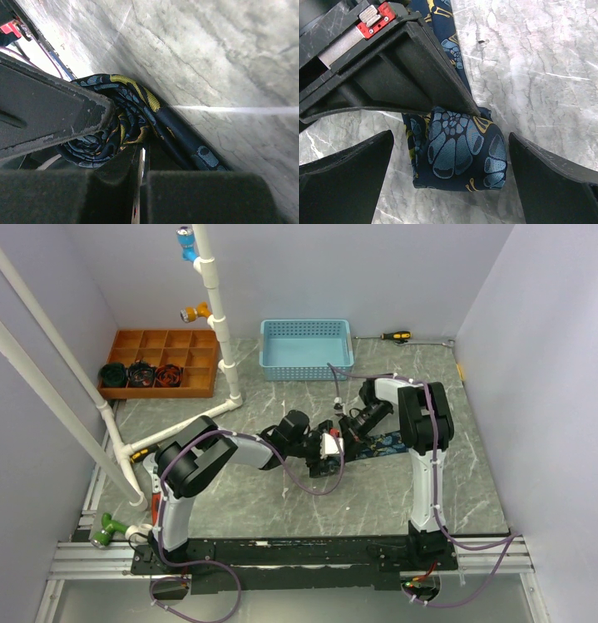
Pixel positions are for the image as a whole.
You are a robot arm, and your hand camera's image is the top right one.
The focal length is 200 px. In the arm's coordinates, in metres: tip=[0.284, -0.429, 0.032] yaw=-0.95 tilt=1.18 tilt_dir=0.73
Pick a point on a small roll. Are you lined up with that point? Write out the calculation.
Small roll: at (462, 149)
Spot straight below the gripper: (450, 137)
Offset right in the picture ~ 0.014 m
Offset up in the picture ~ -0.011 m
Picture right, in the arm's axes = (cos(yaw), sin(yaw)) = (cos(-0.95), sin(-0.95)) = (0.582, -0.813)
Picture up, in the arm's axes = (-sin(yaw), cos(yaw)) = (0.813, 0.582)
Move = offset right * picture right + offset up * picture up = 0.014 * (0.582, -0.813) + (-0.011) * (0.813, 0.582) = (-0.001, -0.018) m
Goal = tip + move = (0.284, -0.429) + (-0.001, -0.018) = (0.283, -0.447) m
Length of the move = sqrt((-0.001)**2 + (-0.018)**2) = 0.018 m
Lined up (within 0.02 m)? 0.018 < 0.02, so yes
